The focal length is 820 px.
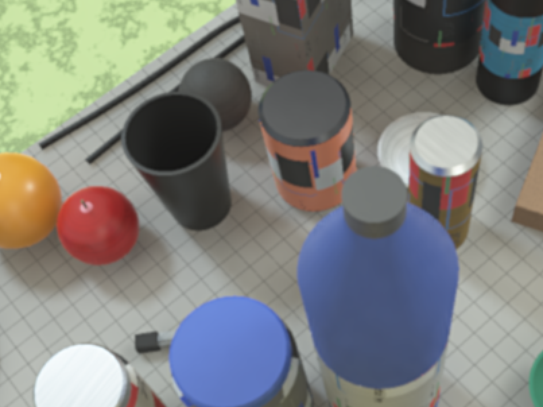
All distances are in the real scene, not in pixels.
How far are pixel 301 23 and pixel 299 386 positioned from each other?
31.2 centimetres

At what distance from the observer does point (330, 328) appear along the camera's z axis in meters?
0.425

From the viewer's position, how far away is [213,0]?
5.974 ft

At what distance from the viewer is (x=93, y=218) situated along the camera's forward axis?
2.247 feet

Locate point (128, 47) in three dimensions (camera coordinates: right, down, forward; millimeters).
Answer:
(-298, -325, 1785)

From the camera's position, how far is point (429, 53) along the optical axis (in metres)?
0.766

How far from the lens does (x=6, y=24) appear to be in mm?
1862

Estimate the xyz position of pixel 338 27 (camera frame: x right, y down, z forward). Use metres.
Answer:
(0.064, -0.164, 0.783)

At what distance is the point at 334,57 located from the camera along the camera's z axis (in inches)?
31.56

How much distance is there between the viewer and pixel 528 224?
690mm

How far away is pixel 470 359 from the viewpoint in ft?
2.109

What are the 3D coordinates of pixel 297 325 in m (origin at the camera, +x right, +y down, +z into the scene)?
(0.021, 0.102, 0.679)

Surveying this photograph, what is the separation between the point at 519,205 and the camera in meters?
0.674
